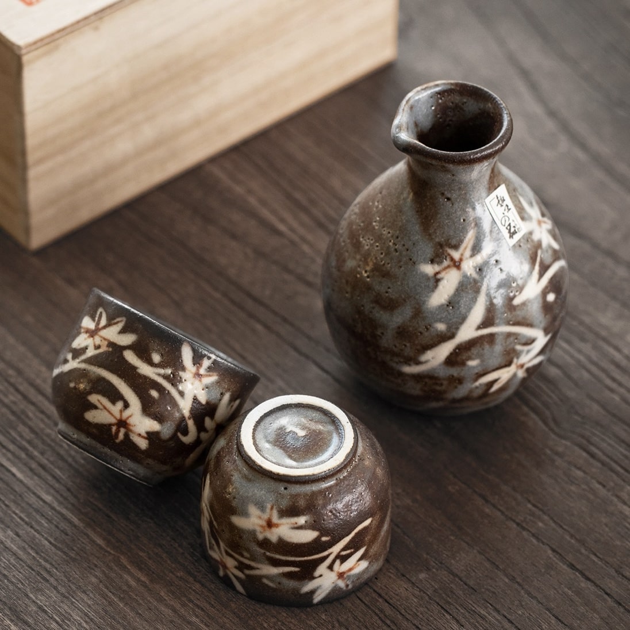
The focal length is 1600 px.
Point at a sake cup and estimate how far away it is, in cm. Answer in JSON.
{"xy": [295, 503], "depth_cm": 50.1}
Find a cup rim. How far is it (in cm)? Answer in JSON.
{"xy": [174, 332], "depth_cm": 53.3}
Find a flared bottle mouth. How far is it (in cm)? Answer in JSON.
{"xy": [452, 123], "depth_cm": 55.8}
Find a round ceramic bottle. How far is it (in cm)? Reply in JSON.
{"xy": [446, 262], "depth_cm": 53.9}
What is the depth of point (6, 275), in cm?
65.1
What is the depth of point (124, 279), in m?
0.652
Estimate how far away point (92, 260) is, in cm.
66.1
